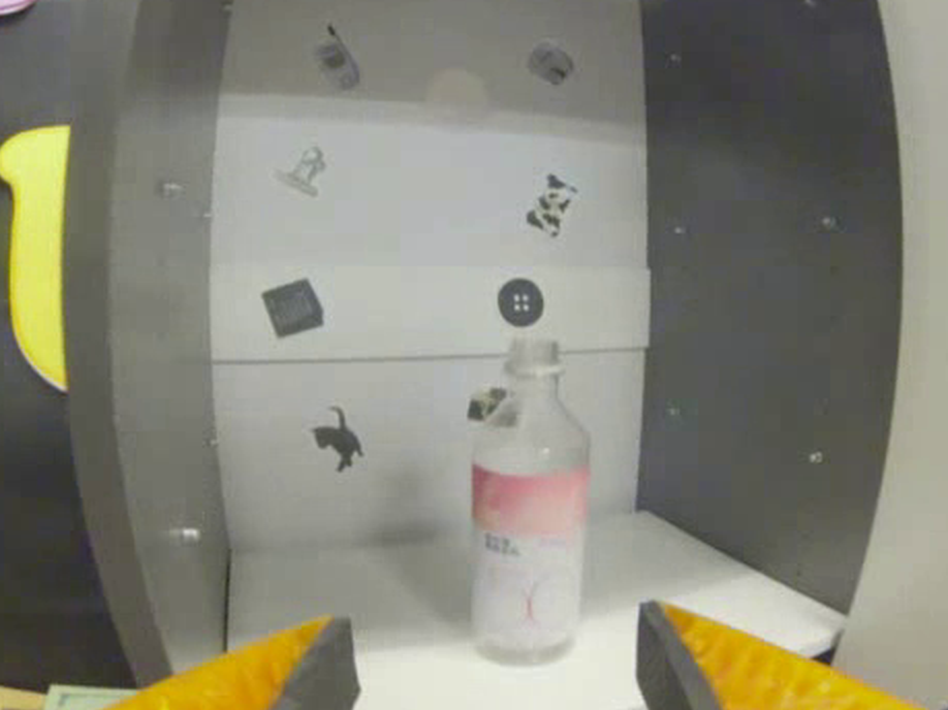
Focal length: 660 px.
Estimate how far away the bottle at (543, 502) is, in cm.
33.6
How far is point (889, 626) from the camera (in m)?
0.29
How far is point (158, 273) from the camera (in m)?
0.25
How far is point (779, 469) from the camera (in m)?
0.42
